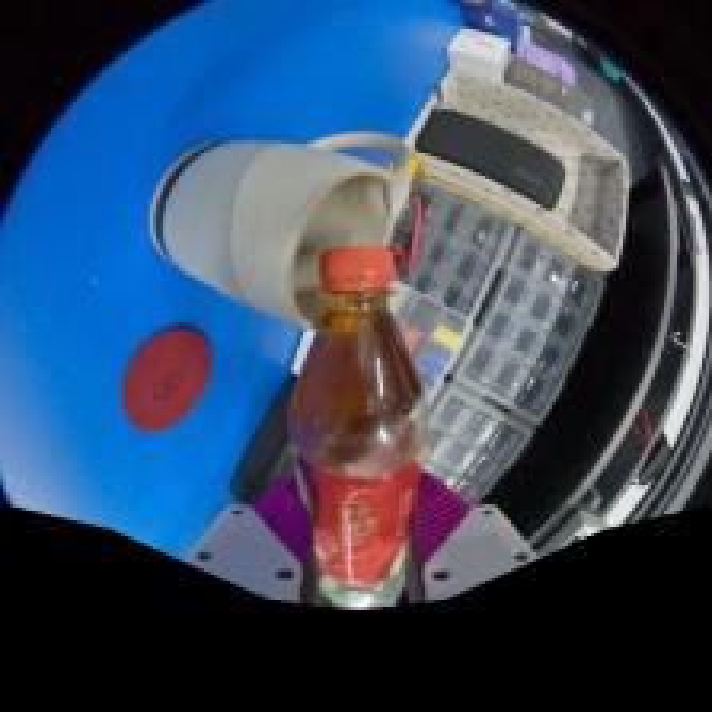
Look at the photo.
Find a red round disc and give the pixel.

(167, 381)

